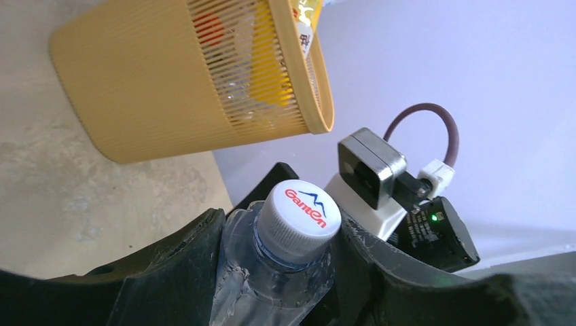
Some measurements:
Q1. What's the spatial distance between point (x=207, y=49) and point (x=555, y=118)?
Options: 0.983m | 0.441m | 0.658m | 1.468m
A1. 0.658m

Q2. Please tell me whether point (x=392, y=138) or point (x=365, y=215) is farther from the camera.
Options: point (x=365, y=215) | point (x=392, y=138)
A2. point (x=392, y=138)

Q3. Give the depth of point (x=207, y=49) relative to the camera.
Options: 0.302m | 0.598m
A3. 0.302m

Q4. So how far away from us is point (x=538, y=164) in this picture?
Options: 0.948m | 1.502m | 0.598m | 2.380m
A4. 0.598m

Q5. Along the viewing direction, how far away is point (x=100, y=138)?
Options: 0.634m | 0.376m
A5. 0.376m

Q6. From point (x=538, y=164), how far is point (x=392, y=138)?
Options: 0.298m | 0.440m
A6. 0.298m

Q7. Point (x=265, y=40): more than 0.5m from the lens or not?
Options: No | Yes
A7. No

